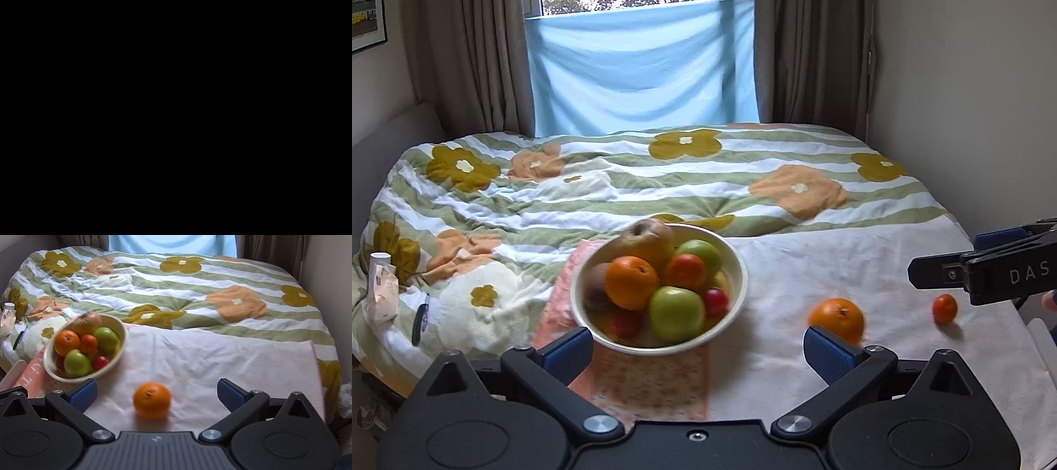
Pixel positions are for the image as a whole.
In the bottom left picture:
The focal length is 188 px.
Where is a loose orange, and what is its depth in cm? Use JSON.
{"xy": [152, 400], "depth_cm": 25.9}
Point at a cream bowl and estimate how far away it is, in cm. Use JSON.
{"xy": [123, 342], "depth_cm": 37.7}
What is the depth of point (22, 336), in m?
0.77
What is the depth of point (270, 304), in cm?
75.1
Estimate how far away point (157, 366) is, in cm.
35.7
